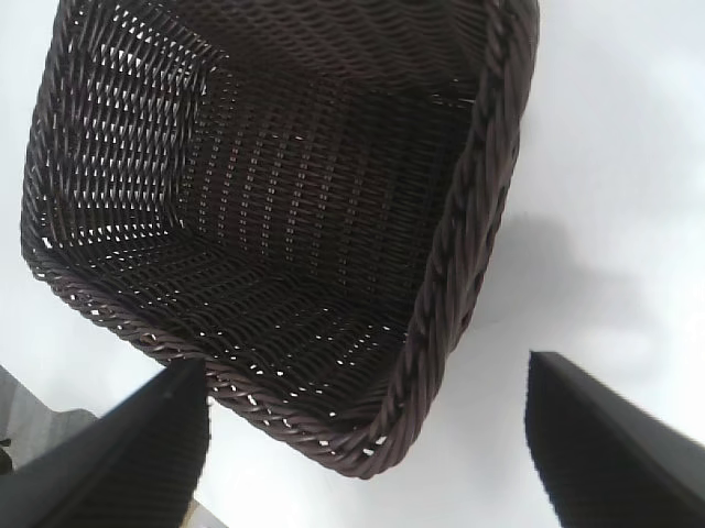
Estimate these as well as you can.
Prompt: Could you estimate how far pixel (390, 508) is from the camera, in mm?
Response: Looks like 289 millimetres.

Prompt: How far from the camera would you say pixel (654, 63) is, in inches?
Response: Close to 9.4 inches.

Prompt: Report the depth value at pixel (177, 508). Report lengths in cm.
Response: About 10.6 centimetres.

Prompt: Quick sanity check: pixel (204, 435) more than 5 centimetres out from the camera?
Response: Yes

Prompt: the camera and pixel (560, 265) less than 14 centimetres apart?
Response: No

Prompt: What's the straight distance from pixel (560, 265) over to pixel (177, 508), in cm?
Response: About 19.5 centimetres apart.

